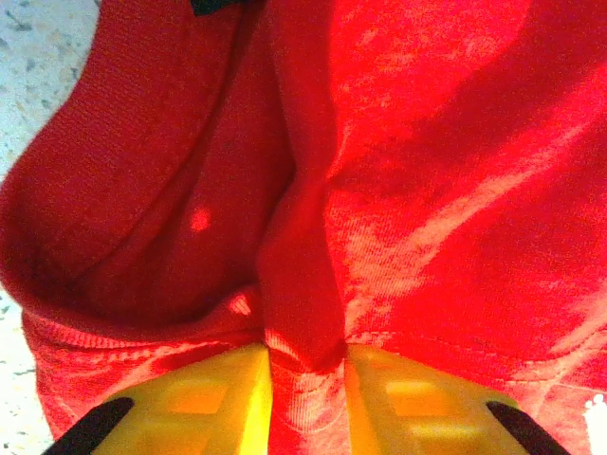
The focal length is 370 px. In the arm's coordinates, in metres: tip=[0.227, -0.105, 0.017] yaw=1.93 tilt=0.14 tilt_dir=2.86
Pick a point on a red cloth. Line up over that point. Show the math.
Red cloth: pixel (304, 177)
Going straight down, the gripper lands at: (308, 362)
Gap right in the picture: about 0.000 m
Gap up in the picture: about 0.047 m
Picture right, in the arm's axes = (cos(yaw), sin(yaw)) = (cos(1.93), sin(1.93)) = (-0.352, 0.936)
Picture up, in the arm's axes = (-sin(yaw), cos(yaw)) = (-0.936, -0.352)
Move = gap right * picture right + gap up * picture up = 0.000 * (-0.352, 0.936) + 0.047 * (-0.936, -0.352) = (-0.044, -0.017) m
New position = tip + move = (0.227, -0.105) + (-0.044, -0.017) = (0.183, -0.122) m
Distance to move = sqrt((-0.044)^2 + (-0.017)^2) = 0.047 m
Lined up before the move (within 0.02 m)? 0.047 >= 0.02, so no
